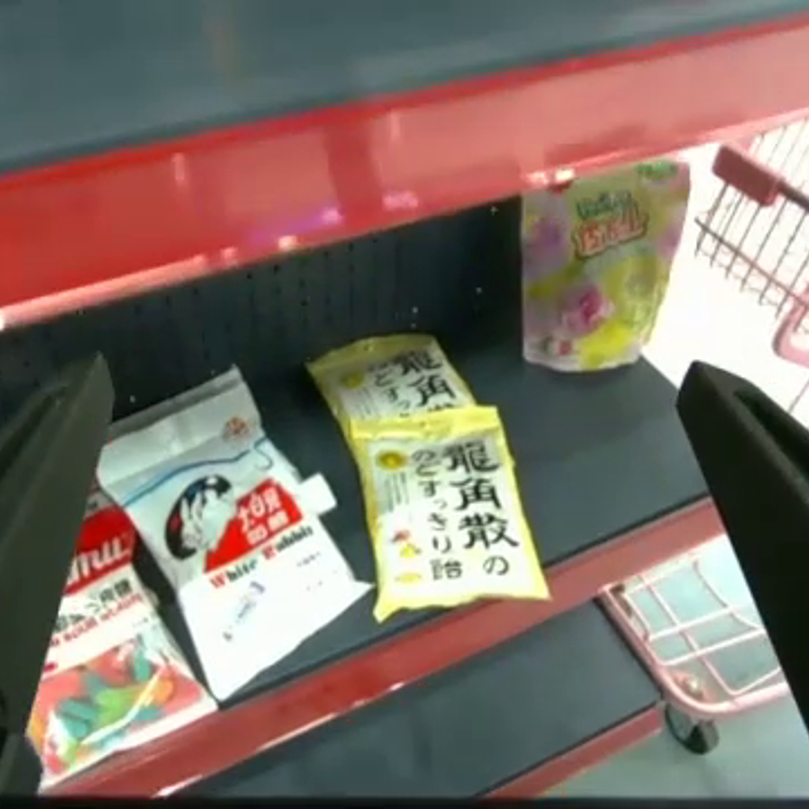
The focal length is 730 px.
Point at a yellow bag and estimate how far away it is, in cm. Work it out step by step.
Location: (452, 547)
Opposite edges: (370, 521), (519, 499)
Apparent size = sqrt((519 - 370)^2 + (521 - 499)^2) = 151 px
True size: about 12.4 cm
Depth = focal length * true size / apparent size = 730 * 12.4 / 151 = 59.9 cm
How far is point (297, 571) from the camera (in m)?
0.557
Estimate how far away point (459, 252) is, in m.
0.727
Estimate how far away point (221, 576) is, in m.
0.545
